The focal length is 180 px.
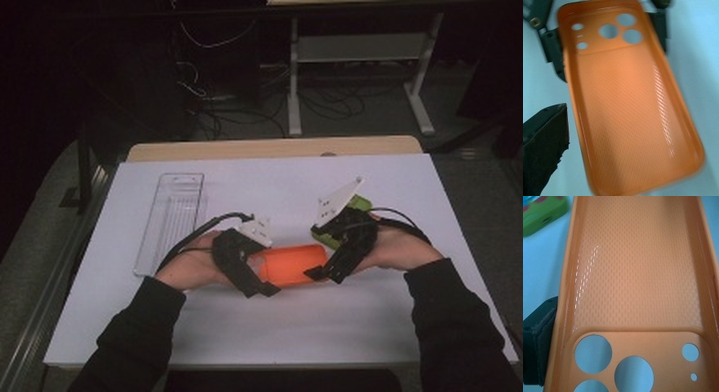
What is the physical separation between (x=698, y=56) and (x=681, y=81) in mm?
49

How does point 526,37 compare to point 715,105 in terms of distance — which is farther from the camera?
point 526,37

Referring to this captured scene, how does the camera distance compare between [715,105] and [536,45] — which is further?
[536,45]

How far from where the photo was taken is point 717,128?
0.201 m

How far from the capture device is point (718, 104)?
213mm

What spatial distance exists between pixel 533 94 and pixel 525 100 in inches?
0.42

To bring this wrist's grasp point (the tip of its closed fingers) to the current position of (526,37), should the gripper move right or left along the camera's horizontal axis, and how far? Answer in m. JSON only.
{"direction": "left", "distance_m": 0.151}

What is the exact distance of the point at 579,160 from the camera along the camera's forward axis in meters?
0.193

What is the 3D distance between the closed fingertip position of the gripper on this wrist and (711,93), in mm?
147

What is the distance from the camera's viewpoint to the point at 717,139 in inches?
7.74

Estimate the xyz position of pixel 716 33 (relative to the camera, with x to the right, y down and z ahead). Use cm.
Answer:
(14.2, -9.6, 25.7)

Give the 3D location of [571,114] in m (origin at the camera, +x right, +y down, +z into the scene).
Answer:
(-0.059, 0.019, 0.216)

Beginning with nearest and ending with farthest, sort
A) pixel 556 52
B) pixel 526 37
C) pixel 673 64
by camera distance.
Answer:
pixel 556 52, pixel 673 64, pixel 526 37

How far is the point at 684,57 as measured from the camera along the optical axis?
241mm

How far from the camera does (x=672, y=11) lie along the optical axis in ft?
0.906

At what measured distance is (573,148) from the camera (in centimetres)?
19.8

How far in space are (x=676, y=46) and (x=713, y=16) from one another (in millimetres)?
90

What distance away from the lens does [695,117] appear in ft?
0.681

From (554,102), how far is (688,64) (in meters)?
0.181

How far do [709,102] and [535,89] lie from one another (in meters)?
0.218

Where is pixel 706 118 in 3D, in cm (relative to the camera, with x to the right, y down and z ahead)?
(10.2, 2.4, 20.7)

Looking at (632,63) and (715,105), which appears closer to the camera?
(632,63)

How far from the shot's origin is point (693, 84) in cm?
22.5

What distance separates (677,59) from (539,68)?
187 mm

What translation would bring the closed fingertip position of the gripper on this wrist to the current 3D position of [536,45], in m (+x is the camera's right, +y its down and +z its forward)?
(-0.134, -0.082, 0.146)

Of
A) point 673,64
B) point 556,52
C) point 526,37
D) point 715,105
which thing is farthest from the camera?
point 526,37
